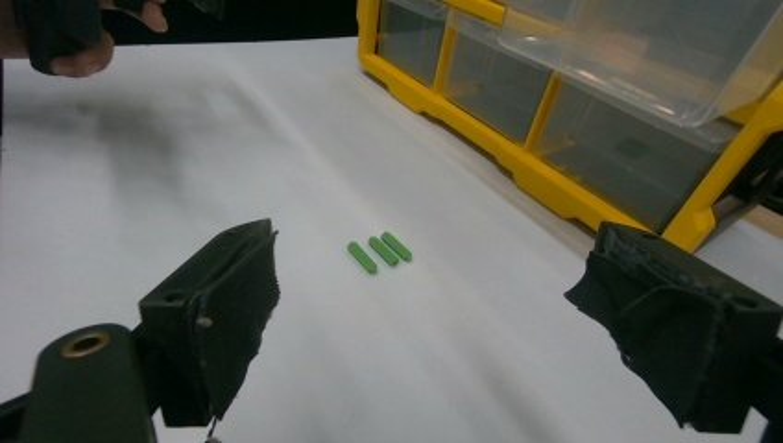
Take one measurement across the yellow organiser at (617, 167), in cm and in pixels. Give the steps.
Real span ≈ 39.1 cm
Opposite edges: (360, 61), (772, 180)
Apparent span = √((772 − 360)² + (180 − 61)²) = 429 px
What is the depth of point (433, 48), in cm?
39.1
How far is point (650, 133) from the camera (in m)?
0.249
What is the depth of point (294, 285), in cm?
22.8
